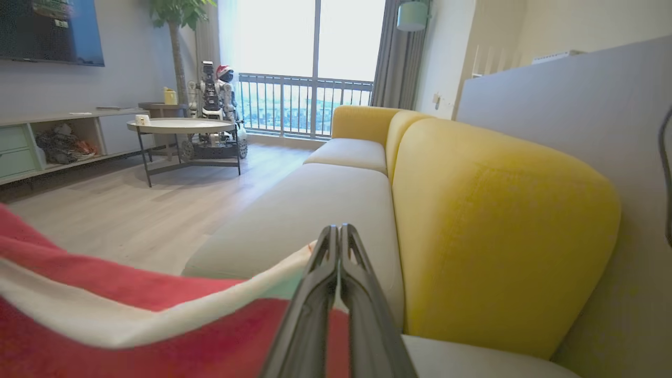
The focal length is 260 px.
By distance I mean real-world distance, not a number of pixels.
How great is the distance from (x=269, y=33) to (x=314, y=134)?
4.920 ft

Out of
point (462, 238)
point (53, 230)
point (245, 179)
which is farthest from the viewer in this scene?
point (245, 179)

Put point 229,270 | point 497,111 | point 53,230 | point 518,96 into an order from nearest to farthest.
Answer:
1. point 229,270
2. point 518,96
3. point 497,111
4. point 53,230

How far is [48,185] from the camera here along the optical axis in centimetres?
191.4

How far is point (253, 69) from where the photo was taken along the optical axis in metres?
3.814

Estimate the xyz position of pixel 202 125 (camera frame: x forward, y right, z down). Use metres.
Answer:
(2.074, -1.073, -0.680)

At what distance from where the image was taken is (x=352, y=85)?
362.2 cm

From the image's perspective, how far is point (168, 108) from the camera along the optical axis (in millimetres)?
2664

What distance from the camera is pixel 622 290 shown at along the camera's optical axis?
1.384 ft

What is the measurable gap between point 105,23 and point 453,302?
11.637ft

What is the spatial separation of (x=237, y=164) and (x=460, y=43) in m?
1.997

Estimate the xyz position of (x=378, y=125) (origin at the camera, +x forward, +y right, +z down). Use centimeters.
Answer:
(266.5, 43.0, -87.4)

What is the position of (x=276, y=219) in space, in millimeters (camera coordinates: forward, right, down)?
(835, -193, 29)

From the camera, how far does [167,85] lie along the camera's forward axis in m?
3.113

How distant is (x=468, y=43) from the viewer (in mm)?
1449

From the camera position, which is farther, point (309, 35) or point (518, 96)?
point (309, 35)

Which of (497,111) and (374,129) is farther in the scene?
(374,129)

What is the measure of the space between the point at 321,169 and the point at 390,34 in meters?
2.676

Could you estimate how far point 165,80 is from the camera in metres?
3.075

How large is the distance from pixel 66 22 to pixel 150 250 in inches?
87.10

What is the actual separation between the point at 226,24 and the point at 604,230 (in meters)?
4.425

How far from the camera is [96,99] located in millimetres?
2334
